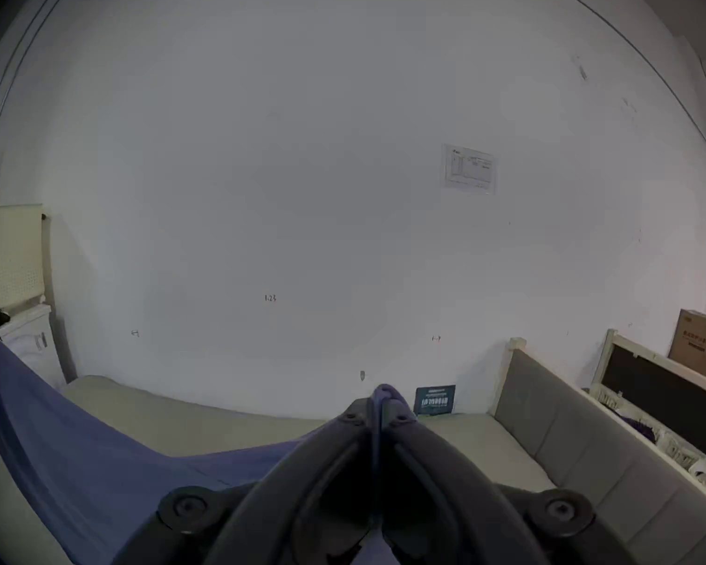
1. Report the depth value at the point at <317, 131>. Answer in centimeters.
The point at <317, 131> sits about 80.2 cm away.
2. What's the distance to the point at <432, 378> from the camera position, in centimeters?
Somewhere near 99.3 cm.
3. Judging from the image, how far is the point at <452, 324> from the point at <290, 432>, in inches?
Somewhere around 29.0 in.
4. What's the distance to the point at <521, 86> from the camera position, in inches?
Close to 30.9 in.
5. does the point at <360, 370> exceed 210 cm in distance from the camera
no
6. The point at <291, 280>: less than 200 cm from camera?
yes
